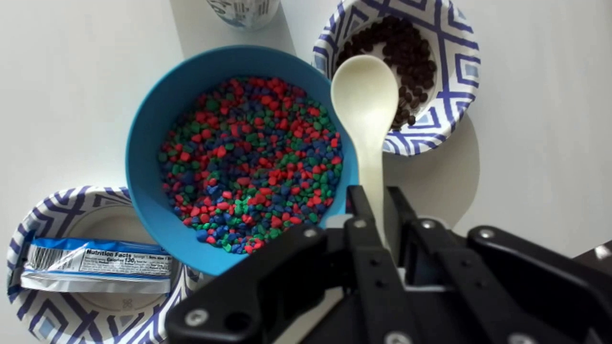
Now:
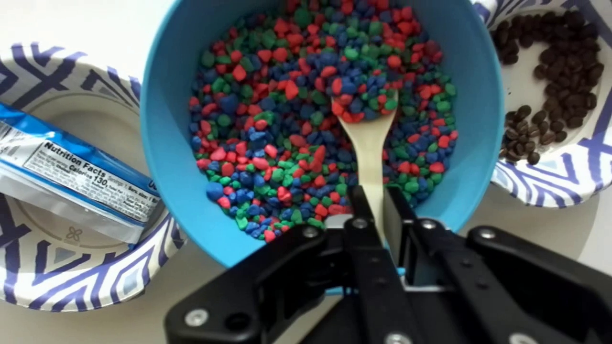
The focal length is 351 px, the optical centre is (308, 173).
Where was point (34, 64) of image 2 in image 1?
[60, 206]
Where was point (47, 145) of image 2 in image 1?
[88, 252]
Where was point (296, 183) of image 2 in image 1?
[251, 208]
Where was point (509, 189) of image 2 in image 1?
[392, 151]
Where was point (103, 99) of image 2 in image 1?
[109, 208]
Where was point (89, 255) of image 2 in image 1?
[142, 313]
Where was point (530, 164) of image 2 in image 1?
[410, 125]
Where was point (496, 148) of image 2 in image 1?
hidden
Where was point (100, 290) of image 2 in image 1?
[158, 330]
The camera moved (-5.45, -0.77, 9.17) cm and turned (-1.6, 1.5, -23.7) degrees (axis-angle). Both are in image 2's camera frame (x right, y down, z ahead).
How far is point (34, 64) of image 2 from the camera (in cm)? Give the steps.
Same point in image 1: (60, 206)
Lens distortion: small
With the camera's turn undone = (60, 206) rotated by (1.6, -1.5, 23.7) degrees = (56, 91)
Shift in y = 91 - 64 = 27 px
Pixels from centre = 91 - 173 = -82 px
Depth = (focal length * move down - pixels from centre * move ahead) / shift = (351 * (-0.77) - (-82) * 9.17) / 27 = (-270.27 - (-751.94)) / 27 = 481.67 / 27 = 17.8 cm
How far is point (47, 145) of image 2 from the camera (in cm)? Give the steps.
Same point in image 1: (88, 252)
Lens distortion: small
With the camera's turn undone = (88, 252) rotated by (1.6, -1.5, 23.7) degrees = (64, 145)
Shift in x = 64 - 47 = 17 px
Pixels from centre = 64 - 308 = -244 px
Depth = (focal length * move right - pixels from centre * move ahead) / shift = (351 * (-5.45) - (-244) * 9.17) / 17 = (-1912.95 - (-2237.48)) / 17 = 324.53 / 17 = 19.1 cm
